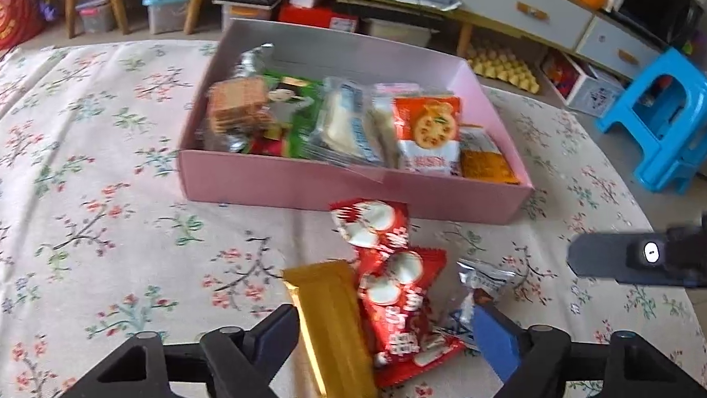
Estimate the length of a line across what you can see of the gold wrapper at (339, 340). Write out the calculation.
Real size ≈ 3.1 cm
Endpoints: (306, 350), (362, 335)
Size in pixels = √((362 - 306)² + (350 - 335)²) = 58 px
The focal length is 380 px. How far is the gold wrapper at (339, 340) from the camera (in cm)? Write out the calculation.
Depth = focal length · real size / size in pixels = 380 · 3.1 / 58 = 20.3 cm
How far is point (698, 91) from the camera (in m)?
0.904
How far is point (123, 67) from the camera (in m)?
0.295
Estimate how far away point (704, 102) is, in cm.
89.6
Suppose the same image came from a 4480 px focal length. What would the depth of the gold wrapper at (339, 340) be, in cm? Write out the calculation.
Depth = focal length · real size / size in pixels = 4480 · 3.1 / 58 = 239.4 cm
